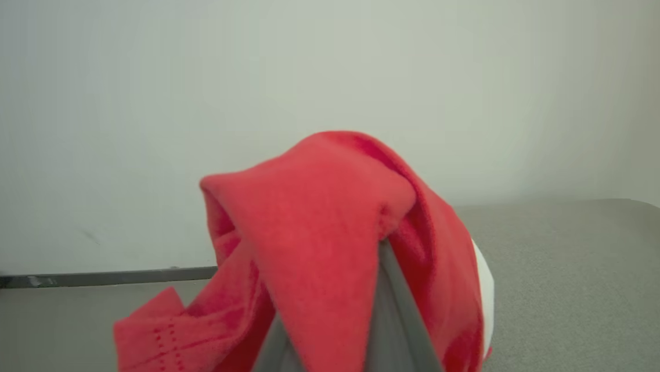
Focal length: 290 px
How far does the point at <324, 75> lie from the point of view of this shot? 67.4 centimeters
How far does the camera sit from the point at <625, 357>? 33.0 centimeters
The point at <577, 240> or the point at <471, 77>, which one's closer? The point at <577, 240>
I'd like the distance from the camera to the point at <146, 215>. 78.5 centimeters
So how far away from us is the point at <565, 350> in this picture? 33.7 centimeters
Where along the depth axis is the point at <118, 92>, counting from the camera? 64.9 centimeters
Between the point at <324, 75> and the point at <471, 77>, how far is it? 35.2 centimeters
